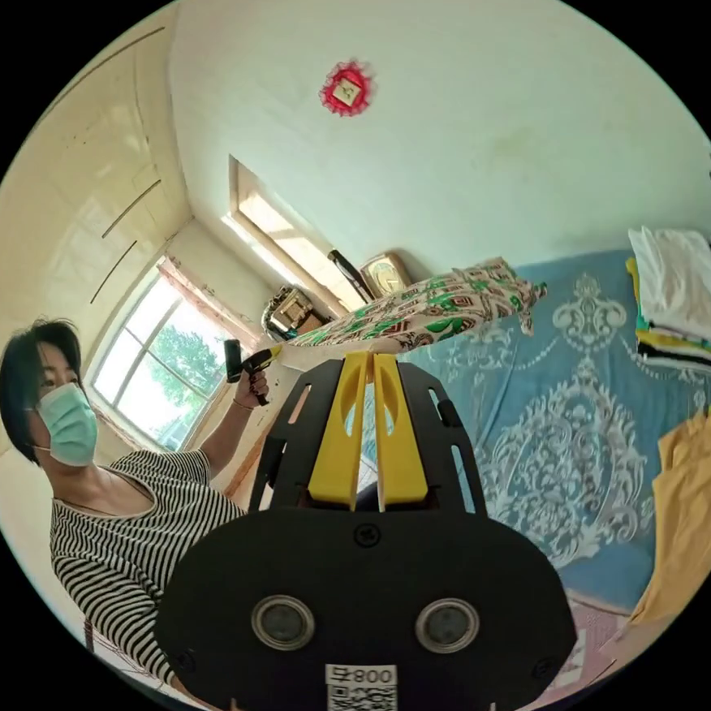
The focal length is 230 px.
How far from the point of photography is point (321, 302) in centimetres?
302.4

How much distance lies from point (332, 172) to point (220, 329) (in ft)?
10.817

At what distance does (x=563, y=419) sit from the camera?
0.412 m

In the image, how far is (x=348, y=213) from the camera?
4.568 feet

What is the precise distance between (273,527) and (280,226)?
2.665 metres

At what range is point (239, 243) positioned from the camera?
2.920 meters

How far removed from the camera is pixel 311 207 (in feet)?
5.051

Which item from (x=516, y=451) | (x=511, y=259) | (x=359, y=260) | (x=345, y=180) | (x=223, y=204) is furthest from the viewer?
(x=223, y=204)

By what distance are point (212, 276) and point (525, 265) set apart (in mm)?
4148

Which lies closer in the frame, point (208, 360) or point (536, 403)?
point (536, 403)

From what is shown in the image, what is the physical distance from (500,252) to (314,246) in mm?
1739

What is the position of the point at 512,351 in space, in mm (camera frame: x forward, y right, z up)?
(679, 550, 19)

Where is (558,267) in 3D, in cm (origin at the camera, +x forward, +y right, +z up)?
(68.7, 86.7, 38.8)

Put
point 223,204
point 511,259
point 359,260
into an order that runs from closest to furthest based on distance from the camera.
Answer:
point 511,259 → point 359,260 → point 223,204

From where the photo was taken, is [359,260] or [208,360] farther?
[208,360]

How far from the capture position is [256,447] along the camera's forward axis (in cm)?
365.2

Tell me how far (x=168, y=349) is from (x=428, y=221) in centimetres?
438.1

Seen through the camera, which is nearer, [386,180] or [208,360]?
[386,180]

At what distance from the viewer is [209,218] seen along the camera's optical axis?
2739mm

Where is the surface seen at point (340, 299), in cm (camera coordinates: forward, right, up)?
(286.7, -19.7, 72.7)

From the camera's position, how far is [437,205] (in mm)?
968

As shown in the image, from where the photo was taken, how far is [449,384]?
0.817 metres

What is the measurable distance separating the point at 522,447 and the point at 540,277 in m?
0.743
